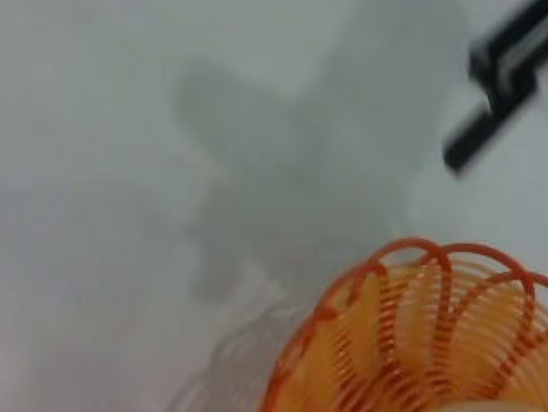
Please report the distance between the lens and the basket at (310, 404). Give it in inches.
Approx. 12.6 inches.
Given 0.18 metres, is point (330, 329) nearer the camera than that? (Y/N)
N.
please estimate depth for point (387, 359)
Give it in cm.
Approx. 35.3 centimetres.
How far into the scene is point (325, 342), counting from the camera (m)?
Approx. 0.325 metres.
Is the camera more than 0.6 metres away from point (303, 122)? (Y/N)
N.
